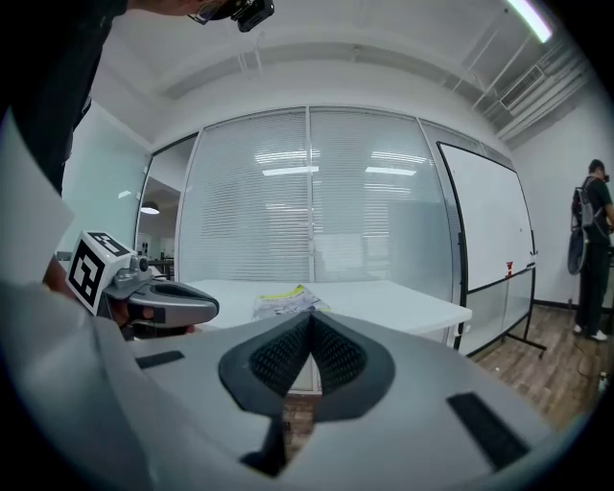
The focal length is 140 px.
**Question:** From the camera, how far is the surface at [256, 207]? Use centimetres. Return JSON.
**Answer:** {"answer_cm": 96.3}

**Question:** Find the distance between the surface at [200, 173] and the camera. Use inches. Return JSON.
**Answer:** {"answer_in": 40.7}

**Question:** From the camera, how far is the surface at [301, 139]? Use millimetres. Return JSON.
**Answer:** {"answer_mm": 1010}

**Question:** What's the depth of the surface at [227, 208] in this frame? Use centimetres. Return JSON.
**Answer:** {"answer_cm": 97.6}

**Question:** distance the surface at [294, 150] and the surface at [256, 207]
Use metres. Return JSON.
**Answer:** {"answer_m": 0.530}

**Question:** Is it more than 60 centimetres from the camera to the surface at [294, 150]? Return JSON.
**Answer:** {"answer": true}

